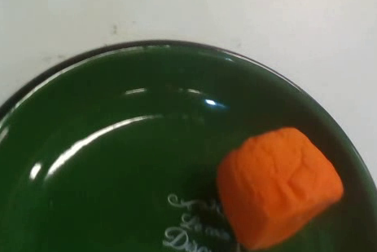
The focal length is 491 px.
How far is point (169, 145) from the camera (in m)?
0.289
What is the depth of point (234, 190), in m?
0.265
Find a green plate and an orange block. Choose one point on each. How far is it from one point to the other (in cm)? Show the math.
Green plate: pixel (86, 215), depth: about 25.9 cm
Orange block: pixel (279, 185), depth: about 25.7 cm
Gap in the image plane: about 10.2 cm
Depth gap = 25.9 - 25.7 = 0.2 cm
Straight-line distance = sqrt(gap in the image plane^2 + depth gap^2) = sqrt(10.2^2 + 0.2^2) = 10.2 cm
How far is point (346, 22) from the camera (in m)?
0.390
